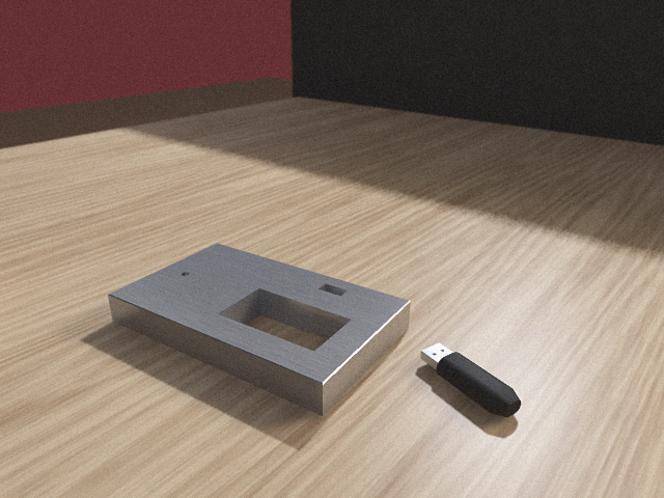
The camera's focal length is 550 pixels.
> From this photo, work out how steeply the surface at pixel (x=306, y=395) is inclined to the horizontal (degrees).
about 90°
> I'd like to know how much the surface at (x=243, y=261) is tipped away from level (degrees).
about 0°
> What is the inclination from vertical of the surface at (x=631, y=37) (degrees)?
about 0°
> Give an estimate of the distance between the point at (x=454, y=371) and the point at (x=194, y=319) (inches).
about 5 inches
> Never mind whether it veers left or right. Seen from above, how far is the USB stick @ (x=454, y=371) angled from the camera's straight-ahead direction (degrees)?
about 34°
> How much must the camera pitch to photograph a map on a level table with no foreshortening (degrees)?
about 66°
